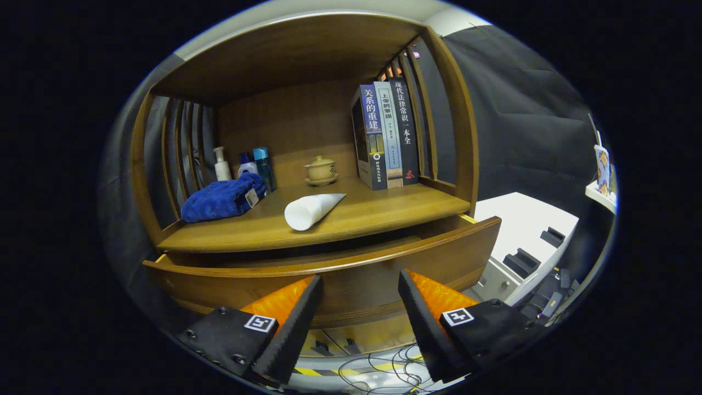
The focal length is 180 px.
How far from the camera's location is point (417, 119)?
344mm

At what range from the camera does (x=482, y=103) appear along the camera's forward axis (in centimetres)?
71.0

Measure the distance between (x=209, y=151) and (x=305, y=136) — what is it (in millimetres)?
328

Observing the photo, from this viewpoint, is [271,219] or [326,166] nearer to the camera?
[271,219]

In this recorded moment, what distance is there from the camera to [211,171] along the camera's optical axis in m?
0.412

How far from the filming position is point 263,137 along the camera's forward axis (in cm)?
49.1

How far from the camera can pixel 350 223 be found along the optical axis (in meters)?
0.243

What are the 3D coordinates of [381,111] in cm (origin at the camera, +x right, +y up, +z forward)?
(5.2, 22.5, 32.5)

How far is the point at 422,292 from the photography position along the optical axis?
0.104 meters

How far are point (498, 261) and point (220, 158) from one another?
76.8 centimetres

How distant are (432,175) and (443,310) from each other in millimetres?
347

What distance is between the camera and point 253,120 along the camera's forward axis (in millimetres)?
463

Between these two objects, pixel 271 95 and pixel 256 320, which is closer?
pixel 256 320

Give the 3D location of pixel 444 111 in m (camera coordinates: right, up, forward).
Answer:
(0.406, 0.501, 0.654)

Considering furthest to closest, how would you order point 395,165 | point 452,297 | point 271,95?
point 271,95
point 395,165
point 452,297

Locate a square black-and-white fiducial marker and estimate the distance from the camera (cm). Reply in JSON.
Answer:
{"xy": [260, 322], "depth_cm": 5.9}

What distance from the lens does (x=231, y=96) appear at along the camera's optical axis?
373mm

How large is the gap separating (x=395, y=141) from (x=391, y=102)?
0.343 feet
